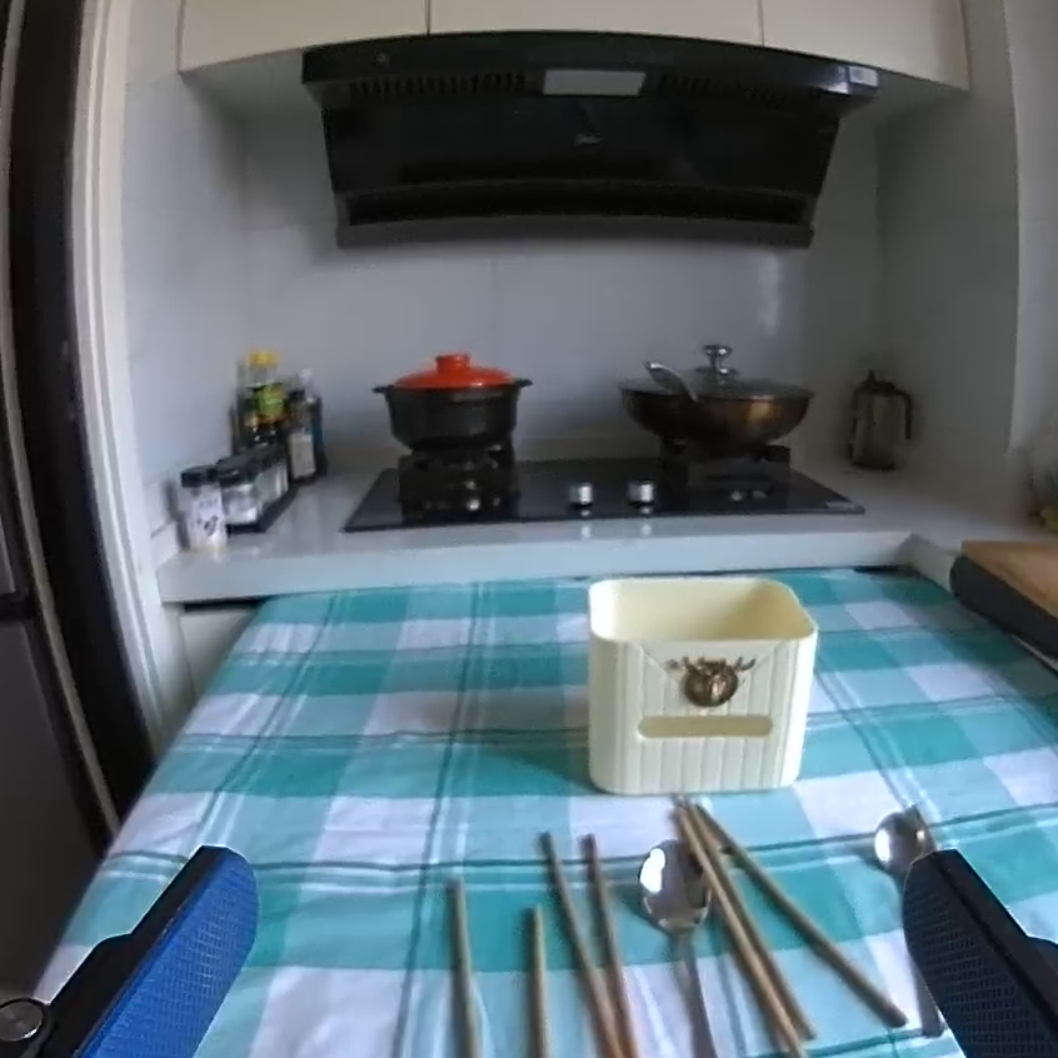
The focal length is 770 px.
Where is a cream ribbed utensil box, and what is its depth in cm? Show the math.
Location: (695, 668)
Opposite edges: (588, 685), (809, 685)
Apparent size = 809 − 588 = 221 px
Actual size ≈ 15.9 cm
Depth = focal length × actual size ÷ apparent size = 770 × 15.9 ÷ 221 = 55.4 cm
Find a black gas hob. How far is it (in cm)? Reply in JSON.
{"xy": [480, 487], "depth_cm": 118.1}
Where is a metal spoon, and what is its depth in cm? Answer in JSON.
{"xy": [675, 893], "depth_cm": 45.3}
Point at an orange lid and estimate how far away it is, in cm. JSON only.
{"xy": [453, 369], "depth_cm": 114.3}
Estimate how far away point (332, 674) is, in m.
0.763
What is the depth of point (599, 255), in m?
1.365
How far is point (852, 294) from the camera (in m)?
1.429
